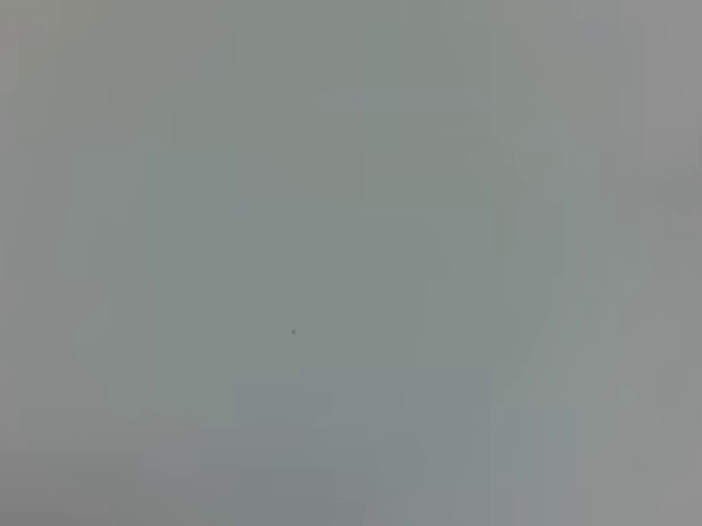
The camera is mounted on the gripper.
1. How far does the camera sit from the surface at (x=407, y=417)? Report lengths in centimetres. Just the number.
34
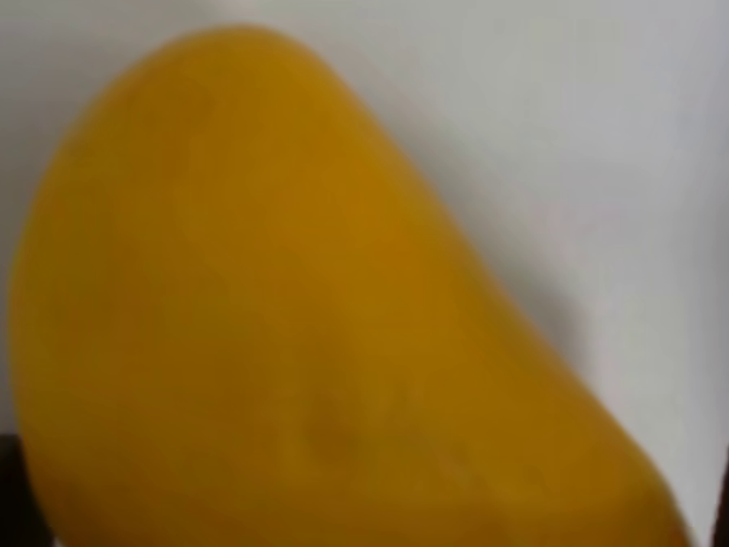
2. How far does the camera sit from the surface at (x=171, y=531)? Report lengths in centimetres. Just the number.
9
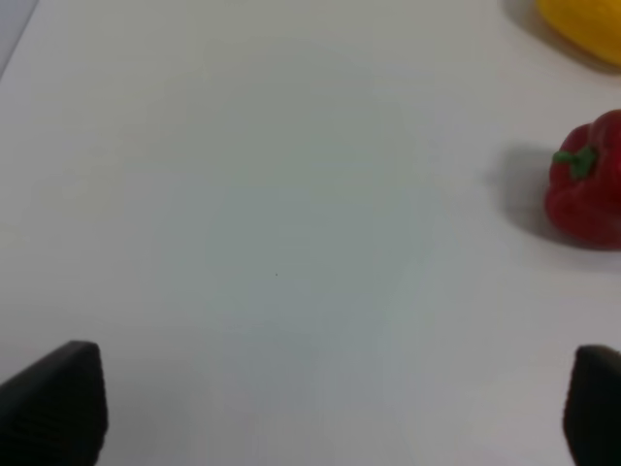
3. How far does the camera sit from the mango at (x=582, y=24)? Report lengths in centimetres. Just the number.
43
